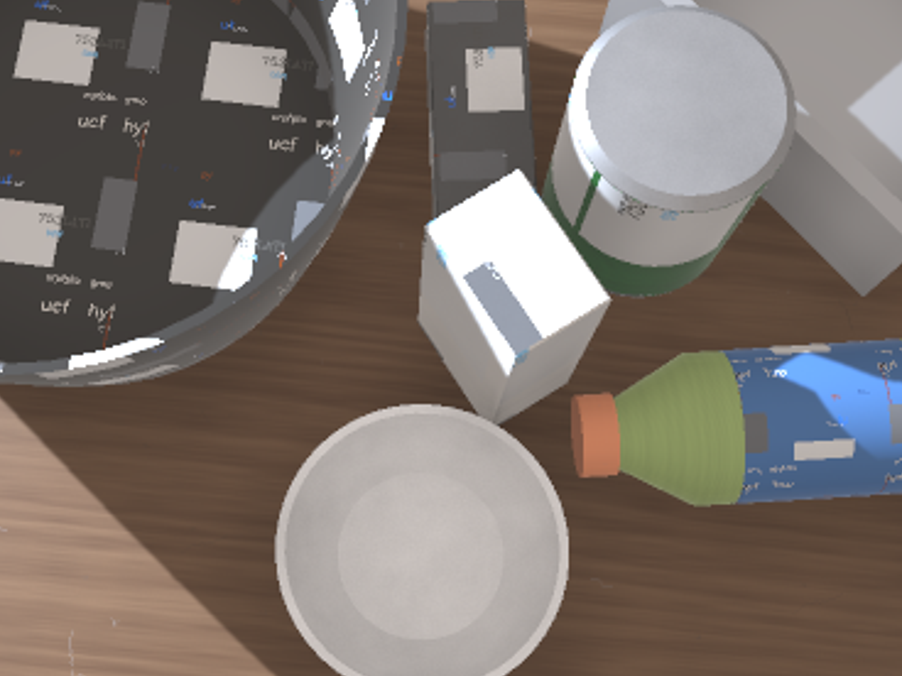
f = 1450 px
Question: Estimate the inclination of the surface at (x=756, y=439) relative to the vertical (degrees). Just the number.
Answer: 70

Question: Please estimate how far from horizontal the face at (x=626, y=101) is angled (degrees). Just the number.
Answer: 0

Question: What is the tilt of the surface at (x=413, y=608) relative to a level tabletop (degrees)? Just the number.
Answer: 0

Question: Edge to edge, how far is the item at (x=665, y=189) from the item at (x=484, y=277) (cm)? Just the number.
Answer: 2.5

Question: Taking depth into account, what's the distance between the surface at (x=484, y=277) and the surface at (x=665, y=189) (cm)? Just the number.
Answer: 6.9

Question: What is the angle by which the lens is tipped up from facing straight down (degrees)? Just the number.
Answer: 14

